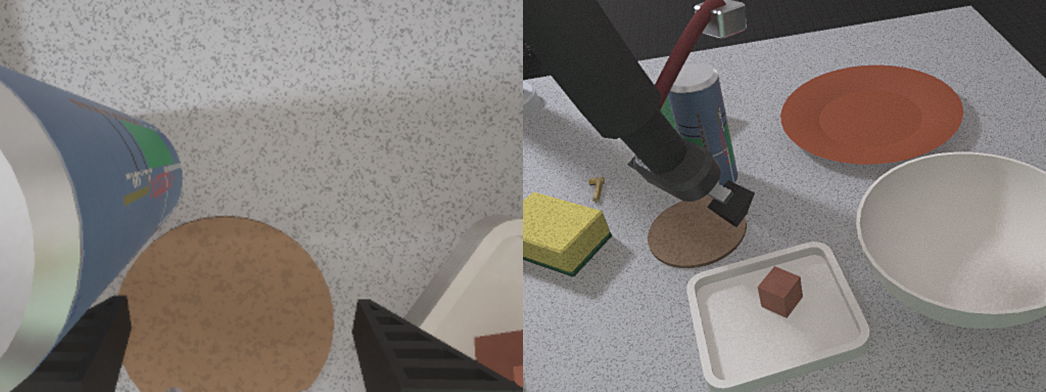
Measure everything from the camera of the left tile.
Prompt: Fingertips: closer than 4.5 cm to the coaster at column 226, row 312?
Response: yes

